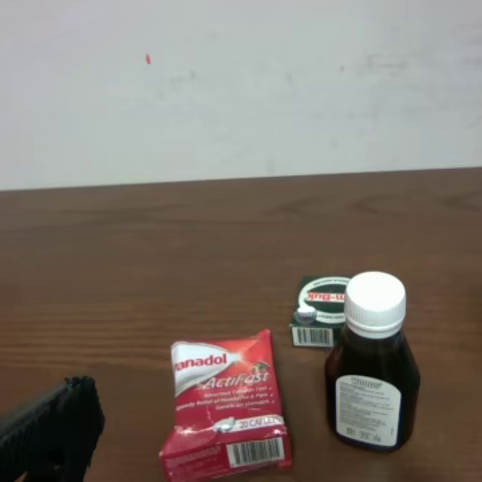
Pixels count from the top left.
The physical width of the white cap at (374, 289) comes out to 1.1 inches.
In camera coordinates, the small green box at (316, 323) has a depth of 12.8 inches.
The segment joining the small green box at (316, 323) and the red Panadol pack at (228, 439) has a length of 4.4 inches.
